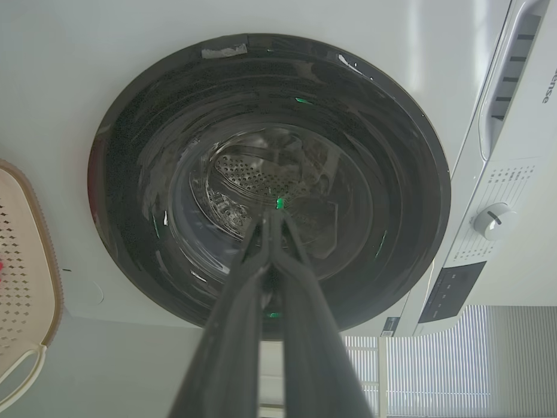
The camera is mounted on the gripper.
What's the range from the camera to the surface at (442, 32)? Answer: Roughly 0.307m.
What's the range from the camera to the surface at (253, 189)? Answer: Roughly 0.489m.
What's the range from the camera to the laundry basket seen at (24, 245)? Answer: Roughly 0.452m.
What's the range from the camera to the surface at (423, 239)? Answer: Roughly 0.426m.
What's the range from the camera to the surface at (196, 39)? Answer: Roughly 0.324m.
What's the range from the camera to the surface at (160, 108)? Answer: Roughly 0.343m.
